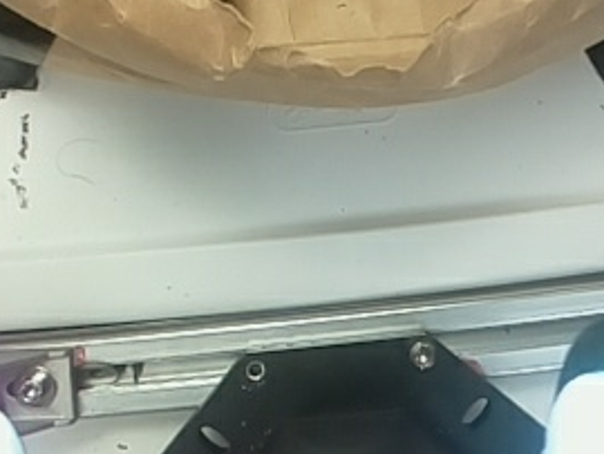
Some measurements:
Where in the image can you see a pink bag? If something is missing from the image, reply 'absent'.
absent
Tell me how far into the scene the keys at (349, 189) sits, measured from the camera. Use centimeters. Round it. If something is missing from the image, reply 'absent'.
absent
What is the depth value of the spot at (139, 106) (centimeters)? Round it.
28 cm
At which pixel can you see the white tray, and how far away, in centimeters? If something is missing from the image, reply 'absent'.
(314, 186), 28 cm
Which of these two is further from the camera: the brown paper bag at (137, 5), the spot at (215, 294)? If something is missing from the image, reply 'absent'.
the spot at (215, 294)
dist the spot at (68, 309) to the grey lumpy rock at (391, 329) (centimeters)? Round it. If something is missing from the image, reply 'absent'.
absent
